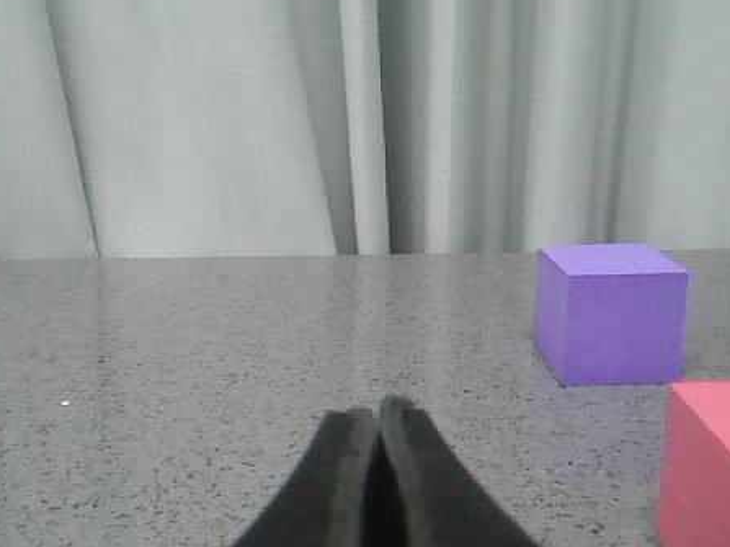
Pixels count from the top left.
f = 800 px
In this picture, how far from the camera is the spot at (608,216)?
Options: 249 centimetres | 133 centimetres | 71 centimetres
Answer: 71 centimetres
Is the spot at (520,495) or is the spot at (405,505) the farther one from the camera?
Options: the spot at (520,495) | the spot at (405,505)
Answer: the spot at (520,495)
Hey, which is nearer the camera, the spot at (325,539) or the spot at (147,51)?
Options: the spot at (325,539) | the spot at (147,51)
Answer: the spot at (325,539)
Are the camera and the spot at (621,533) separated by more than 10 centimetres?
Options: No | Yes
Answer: Yes
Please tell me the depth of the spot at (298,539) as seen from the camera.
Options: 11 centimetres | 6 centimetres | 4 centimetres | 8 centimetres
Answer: 8 centimetres
